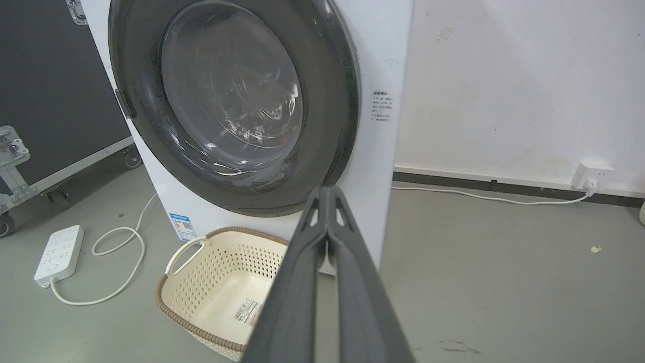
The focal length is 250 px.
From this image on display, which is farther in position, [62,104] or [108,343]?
[62,104]

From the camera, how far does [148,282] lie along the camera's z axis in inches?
26.71

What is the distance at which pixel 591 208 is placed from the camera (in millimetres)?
833

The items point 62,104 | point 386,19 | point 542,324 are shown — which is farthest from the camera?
point 62,104

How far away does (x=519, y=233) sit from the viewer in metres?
0.767

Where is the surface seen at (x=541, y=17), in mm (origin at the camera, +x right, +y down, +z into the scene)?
(625, -458, 657)

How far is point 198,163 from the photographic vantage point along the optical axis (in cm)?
53.7

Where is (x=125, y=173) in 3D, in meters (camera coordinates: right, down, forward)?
(-1.002, -0.031, 1.239)

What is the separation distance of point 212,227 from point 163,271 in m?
0.206

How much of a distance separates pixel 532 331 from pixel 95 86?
1670 millimetres

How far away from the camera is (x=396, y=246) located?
759 mm

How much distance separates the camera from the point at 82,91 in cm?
95.5

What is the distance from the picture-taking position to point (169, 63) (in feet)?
1.551

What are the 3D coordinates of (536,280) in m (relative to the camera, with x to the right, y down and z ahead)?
(0.572, 0.266, 0.627)

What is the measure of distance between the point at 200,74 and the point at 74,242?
785 mm

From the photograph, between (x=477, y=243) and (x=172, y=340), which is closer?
(x=172, y=340)

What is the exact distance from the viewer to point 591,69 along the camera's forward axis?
26.73 inches

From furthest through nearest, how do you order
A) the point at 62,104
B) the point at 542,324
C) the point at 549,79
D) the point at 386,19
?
the point at 62,104 > the point at 549,79 > the point at 542,324 > the point at 386,19

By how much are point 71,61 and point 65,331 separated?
0.957 meters

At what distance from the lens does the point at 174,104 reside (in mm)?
515

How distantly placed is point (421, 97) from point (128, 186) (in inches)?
51.98

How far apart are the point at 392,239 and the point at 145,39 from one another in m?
0.785
